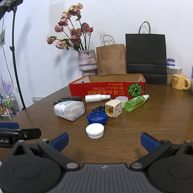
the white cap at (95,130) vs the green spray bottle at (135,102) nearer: white cap
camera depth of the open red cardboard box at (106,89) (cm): 44
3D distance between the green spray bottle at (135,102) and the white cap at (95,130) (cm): 17
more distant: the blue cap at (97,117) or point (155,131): blue cap at (97,117)
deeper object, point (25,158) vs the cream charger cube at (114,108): cream charger cube at (114,108)
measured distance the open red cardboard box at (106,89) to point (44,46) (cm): 92
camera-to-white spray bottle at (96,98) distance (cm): 42
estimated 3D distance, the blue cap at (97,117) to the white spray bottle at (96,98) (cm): 14
